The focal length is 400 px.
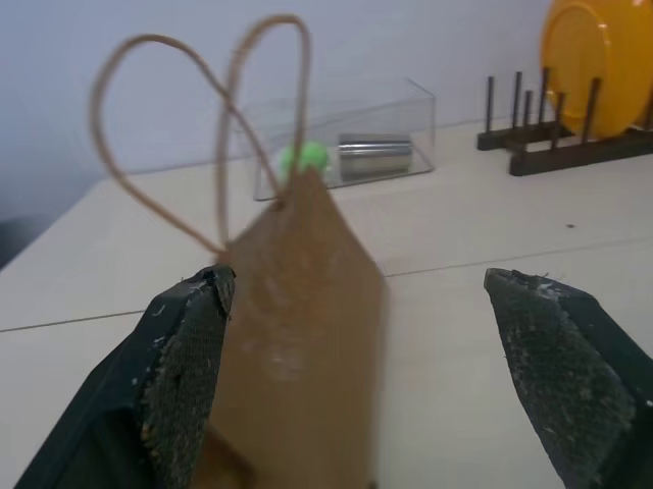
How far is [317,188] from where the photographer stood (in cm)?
26.6

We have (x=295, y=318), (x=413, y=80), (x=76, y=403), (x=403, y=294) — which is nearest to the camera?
(x=76, y=403)

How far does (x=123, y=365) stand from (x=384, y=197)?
432mm

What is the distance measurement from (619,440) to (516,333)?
31 mm

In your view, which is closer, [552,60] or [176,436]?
[176,436]

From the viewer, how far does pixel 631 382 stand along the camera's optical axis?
0.191 ft

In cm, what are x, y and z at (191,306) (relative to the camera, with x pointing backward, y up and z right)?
(-7.6, -1.1, -2.5)

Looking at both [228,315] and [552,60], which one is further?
[552,60]

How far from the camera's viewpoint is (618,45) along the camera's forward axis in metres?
0.40

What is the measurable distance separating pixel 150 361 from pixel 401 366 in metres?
0.23

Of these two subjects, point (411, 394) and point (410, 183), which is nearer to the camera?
point (411, 394)

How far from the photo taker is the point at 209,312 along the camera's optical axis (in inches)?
3.39

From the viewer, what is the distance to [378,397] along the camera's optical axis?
0.823ft

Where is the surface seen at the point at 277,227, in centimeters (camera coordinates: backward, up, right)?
(-21.0, 1.1, -2.5)

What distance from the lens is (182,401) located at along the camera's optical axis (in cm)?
7.0

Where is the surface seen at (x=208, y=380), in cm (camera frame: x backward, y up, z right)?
(-8.5, -2.8, -2.5)

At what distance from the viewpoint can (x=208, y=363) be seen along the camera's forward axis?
8.4 cm

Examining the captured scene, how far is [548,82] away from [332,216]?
442mm

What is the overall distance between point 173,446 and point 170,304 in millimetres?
25

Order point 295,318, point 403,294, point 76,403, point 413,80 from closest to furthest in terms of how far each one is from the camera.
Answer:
point 76,403 → point 295,318 → point 403,294 → point 413,80

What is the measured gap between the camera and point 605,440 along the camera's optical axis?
62 millimetres

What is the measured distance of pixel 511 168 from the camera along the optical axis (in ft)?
1.56
